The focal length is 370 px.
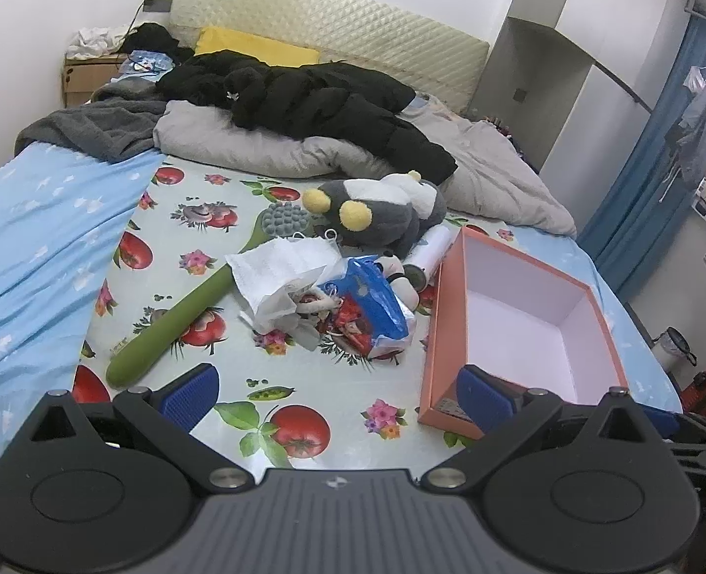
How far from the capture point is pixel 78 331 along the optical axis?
370mm

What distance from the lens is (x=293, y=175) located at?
80.5 centimetres

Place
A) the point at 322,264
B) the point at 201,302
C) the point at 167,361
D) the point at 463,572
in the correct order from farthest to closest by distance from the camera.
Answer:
1. the point at 322,264
2. the point at 201,302
3. the point at 167,361
4. the point at 463,572

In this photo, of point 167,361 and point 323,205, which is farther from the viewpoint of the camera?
point 323,205

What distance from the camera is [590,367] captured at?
55.1 cm

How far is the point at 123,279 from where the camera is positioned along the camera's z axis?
444 mm

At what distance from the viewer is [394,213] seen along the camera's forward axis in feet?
2.105

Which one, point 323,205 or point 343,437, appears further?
point 323,205

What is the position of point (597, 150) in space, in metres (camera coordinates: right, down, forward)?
(1.593, -0.871, 1.891)

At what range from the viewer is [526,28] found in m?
1.652

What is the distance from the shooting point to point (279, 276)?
0.540 meters

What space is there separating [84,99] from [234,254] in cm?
160.2

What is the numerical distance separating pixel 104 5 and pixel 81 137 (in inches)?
51.56

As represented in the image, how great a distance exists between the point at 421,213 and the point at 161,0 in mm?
1961

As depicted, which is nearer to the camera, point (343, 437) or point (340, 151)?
point (343, 437)

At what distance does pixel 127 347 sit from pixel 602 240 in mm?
2857

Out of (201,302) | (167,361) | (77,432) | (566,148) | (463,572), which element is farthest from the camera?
(566,148)

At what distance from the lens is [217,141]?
0.772 metres

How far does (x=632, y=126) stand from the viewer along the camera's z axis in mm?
1775

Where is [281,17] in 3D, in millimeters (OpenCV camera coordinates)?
(-365, -1424, 1549)

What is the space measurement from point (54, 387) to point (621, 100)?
2742mm

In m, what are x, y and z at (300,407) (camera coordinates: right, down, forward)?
(-0.062, 0.143, 0.420)

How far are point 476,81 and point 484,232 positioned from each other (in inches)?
60.75
